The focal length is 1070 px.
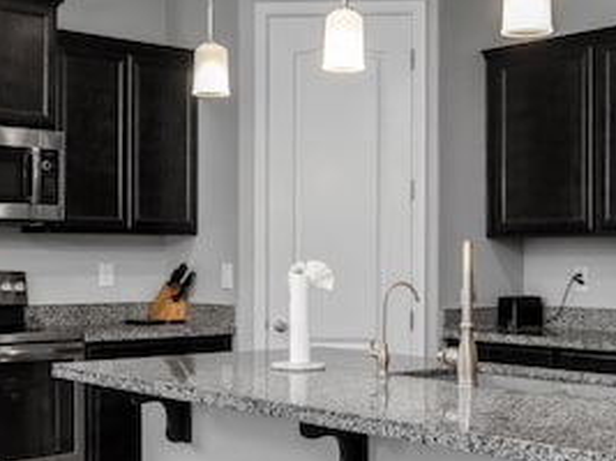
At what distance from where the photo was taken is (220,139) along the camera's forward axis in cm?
539

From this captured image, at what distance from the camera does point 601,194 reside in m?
4.75

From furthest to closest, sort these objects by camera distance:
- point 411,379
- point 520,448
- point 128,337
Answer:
point 128,337
point 411,379
point 520,448

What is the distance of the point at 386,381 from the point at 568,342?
1863 millimetres

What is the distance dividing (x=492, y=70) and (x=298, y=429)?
2.87 m

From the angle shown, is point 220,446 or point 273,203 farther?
point 273,203

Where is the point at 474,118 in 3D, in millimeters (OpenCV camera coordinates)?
(819, -549, 5241)

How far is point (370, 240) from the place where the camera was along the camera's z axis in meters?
5.03

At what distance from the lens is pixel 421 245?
4966 millimetres

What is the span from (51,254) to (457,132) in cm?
207

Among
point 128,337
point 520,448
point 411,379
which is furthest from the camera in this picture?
point 128,337

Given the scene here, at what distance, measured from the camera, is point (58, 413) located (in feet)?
15.1

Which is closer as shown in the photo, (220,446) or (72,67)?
(220,446)

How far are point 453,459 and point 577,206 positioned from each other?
266 cm

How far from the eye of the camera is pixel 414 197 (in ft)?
16.4

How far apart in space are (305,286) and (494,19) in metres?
2.85

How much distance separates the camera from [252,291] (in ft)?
16.8

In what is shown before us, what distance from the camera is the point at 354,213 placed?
16.6 ft

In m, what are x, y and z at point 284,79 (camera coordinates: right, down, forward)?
(-0.11, -0.72, 5.11)

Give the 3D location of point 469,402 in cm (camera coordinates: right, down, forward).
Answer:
(37, 39, 239)

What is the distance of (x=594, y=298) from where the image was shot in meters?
5.14

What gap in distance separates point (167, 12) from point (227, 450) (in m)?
3.24

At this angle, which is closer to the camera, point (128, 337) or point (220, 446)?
point (220, 446)
